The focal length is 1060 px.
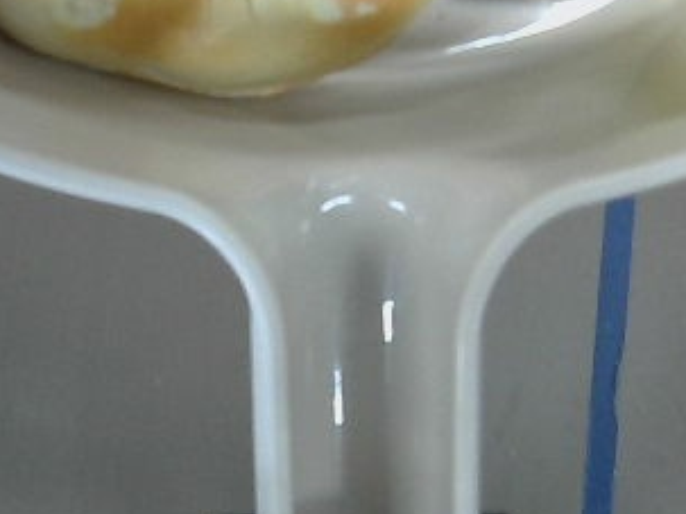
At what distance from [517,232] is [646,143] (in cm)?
2.3

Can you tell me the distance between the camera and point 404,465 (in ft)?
0.471

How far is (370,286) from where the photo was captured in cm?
14.7

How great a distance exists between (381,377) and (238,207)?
0.030 metres

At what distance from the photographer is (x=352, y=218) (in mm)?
148

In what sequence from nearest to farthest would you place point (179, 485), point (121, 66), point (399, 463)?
point (399, 463) < point (121, 66) < point (179, 485)

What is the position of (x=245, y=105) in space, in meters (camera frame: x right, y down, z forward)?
(-0.017, -0.026, 0.182)

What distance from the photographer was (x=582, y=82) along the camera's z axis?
0.178 metres

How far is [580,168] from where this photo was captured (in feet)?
0.483

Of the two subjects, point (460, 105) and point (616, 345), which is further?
point (616, 345)

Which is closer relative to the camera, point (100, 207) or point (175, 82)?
point (175, 82)

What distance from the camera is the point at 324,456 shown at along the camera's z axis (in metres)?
0.144

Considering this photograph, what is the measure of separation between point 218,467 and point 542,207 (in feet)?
0.678

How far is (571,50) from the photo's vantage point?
18.7 cm

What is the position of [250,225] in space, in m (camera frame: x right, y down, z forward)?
(-0.013, -0.004, 0.144)

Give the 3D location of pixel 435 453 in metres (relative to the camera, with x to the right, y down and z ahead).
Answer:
(0.013, 0.027, 0.143)

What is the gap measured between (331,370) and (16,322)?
208 millimetres

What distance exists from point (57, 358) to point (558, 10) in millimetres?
201

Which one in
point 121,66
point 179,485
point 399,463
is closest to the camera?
point 399,463

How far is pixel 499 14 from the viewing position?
189mm

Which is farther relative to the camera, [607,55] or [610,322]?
[610,322]

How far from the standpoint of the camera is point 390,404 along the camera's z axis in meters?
0.145
